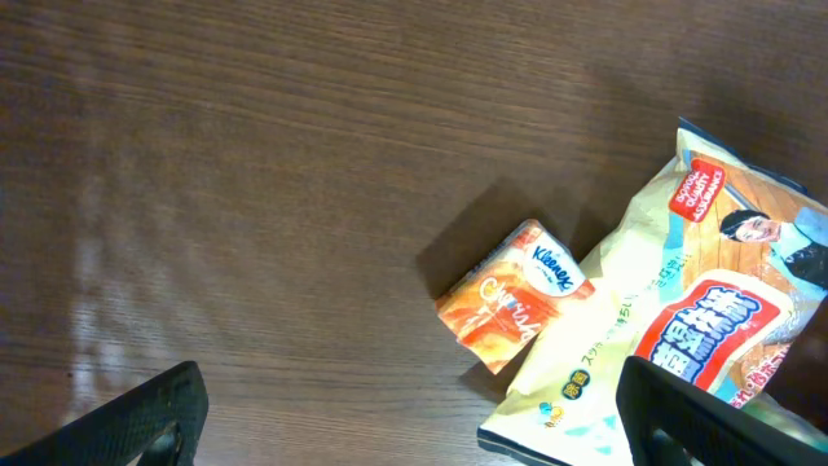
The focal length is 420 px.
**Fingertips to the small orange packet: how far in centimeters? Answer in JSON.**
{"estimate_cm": 14.0}

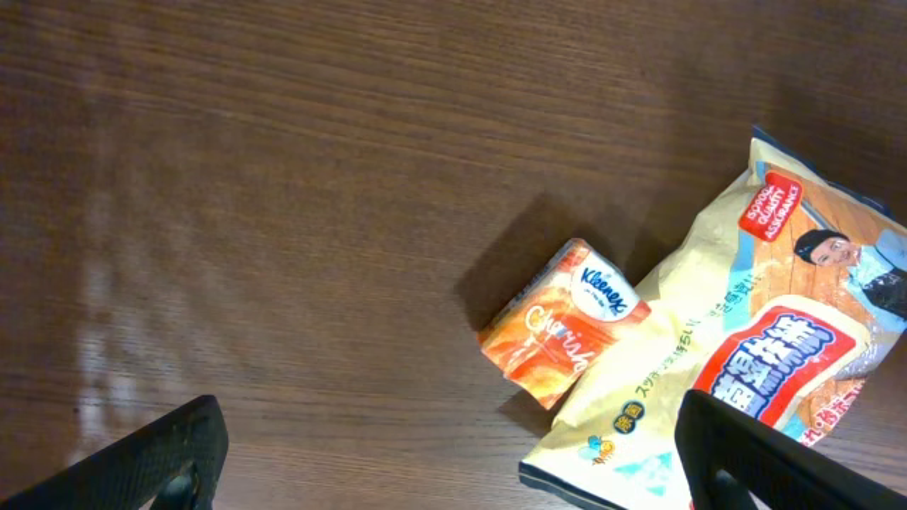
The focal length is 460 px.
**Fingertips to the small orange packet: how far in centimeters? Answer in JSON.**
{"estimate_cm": 14.1}

